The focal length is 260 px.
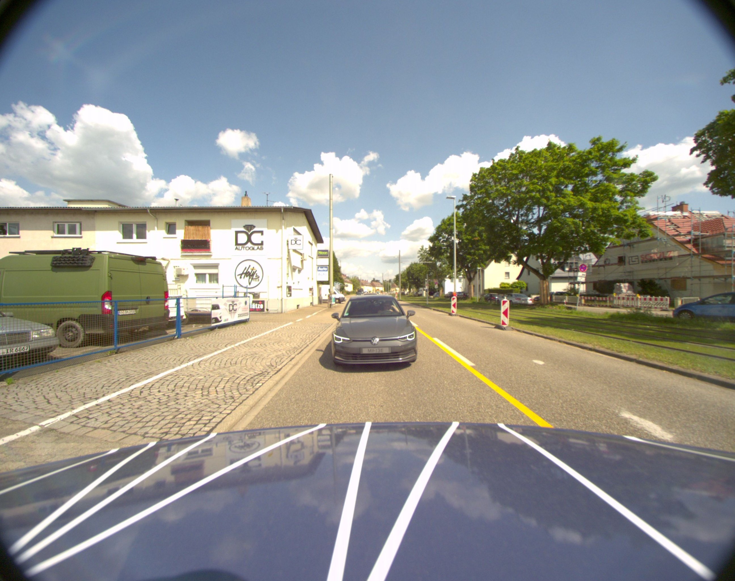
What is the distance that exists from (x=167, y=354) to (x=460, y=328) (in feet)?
33.9

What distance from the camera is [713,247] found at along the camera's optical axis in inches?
854

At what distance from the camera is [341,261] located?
7746 cm

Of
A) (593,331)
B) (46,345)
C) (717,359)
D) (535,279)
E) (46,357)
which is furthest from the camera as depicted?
(535,279)

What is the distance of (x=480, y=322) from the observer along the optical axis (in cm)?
1306

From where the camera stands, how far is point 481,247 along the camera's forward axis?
116 feet

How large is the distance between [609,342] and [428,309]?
16.6 metres

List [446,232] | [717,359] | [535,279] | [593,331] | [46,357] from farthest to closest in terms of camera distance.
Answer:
[535,279], [446,232], [593,331], [717,359], [46,357]

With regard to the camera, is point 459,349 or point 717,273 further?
point 717,273

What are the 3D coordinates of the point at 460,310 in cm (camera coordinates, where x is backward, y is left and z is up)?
(-2163, -767, -143)

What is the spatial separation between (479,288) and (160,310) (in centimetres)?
6465

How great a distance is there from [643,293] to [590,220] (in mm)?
11269

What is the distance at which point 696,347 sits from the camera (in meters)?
7.43

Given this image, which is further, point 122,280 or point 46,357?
point 122,280

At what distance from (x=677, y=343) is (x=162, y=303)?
1651cm

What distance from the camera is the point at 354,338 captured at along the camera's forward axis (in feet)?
16.2

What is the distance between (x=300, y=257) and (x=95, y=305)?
604 inches

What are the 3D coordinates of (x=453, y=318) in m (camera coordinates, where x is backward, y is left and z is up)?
(-15.64, -5.15, -1.53)

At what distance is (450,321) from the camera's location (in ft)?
46.6

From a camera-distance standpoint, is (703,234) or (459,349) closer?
(459,349)

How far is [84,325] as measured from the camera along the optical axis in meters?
5.33

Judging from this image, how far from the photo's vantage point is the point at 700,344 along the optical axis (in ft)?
26.4

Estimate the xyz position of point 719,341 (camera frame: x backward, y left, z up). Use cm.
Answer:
(-836, -1136, -157)
